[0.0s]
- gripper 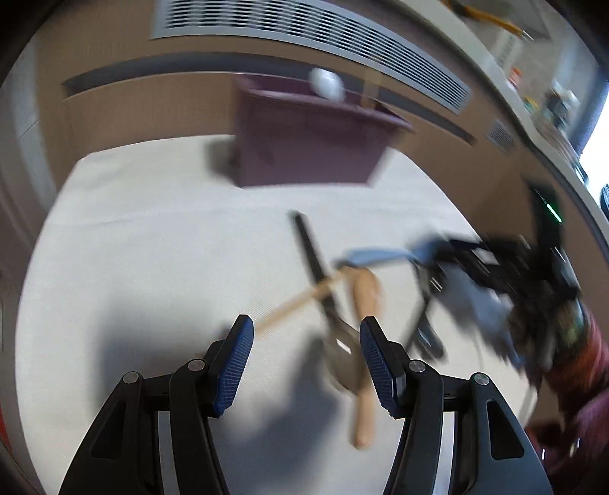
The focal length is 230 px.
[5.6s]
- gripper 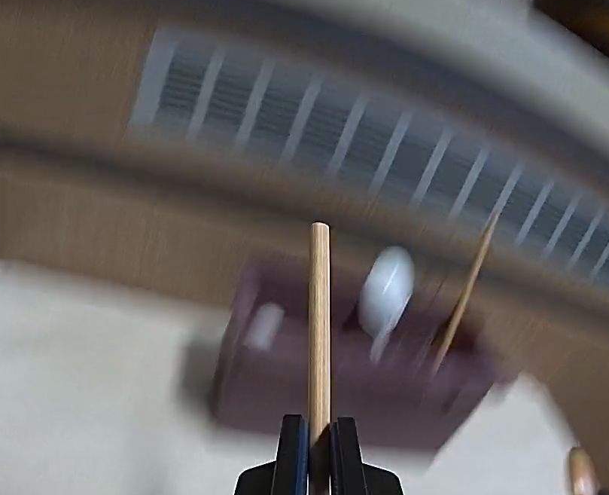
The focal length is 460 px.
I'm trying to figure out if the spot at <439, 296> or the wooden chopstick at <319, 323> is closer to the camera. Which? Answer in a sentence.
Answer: From the camera's viewpoint, the closer of the spot at <439, 296> and the wooden chopstick at <319, 323> is the wooden chopstick at <319, 323>.
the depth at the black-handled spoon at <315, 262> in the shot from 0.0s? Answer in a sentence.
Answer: The black-handled spoon at <315, 262> in the shot from 0.0s has a depth from the camera of 194 mm.
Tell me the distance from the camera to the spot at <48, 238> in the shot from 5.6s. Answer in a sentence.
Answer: The z-distance from the camera to the spot at <48, 238> in the shot from 5.6s is 378 mm.
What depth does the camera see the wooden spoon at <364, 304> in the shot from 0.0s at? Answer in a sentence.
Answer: The camera is separated from the wooden spoon at <364, 304> in the shot from 0.0s by 177 mm.
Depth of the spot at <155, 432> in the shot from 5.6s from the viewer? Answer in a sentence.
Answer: Looking through the camera, the spot at <155, 432> in the shot from 5.6s is about 282 mm away.
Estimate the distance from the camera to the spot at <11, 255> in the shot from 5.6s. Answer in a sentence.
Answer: The camera sees the spot at <11, 255> in the shot from 5.6s at a depth of 382 mm.
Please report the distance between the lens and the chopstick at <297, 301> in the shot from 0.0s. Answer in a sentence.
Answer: Along the camera's viewing axis, the chopstick at <297, 301> in the shot from 0.0s is 168 mm out.
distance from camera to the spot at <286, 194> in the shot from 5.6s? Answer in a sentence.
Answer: The range from the camera to the spot at <286, 194> in the shot from 5.6s is 375 mm.
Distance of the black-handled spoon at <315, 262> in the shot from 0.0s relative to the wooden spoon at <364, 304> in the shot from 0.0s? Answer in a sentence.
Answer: As the crow flies, the wooden spoon at <364, 304> in the shot from 0.0s to the black-handled spoon at <315, 262> in the shot from 0.0s is 53 mm.
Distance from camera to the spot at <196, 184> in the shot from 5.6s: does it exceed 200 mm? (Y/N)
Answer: Y
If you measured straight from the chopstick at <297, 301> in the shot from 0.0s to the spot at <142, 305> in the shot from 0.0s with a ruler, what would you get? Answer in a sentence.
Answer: The chopstick at <297, 301> in the shot from 0.0s and the spot at <142, 305> in the shot from 0.0s are 112 mm apart.
